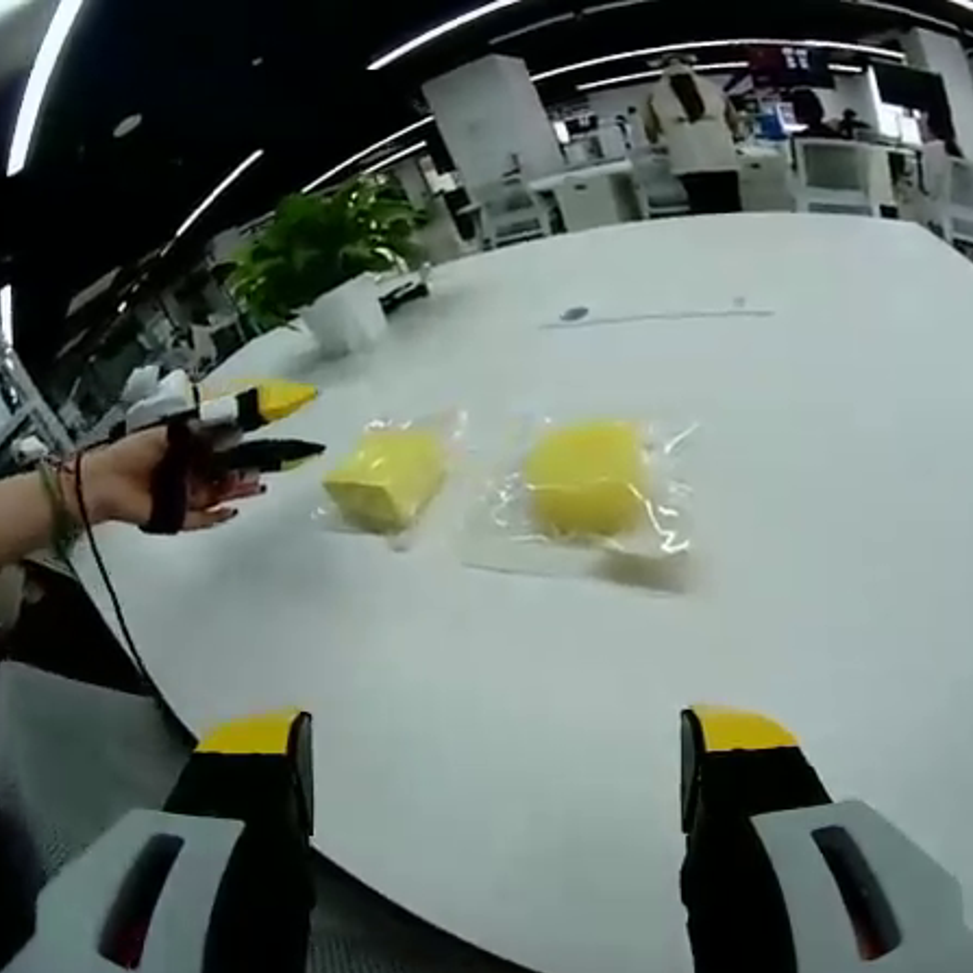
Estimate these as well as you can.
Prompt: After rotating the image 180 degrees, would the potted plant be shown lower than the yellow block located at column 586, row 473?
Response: yes

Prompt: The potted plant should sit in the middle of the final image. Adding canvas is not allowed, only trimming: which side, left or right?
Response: right

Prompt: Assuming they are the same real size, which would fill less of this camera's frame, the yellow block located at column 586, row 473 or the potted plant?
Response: the potted plant

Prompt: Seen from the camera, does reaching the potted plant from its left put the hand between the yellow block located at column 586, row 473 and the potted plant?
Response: no

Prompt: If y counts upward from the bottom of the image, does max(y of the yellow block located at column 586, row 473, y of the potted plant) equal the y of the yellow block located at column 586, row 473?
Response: no

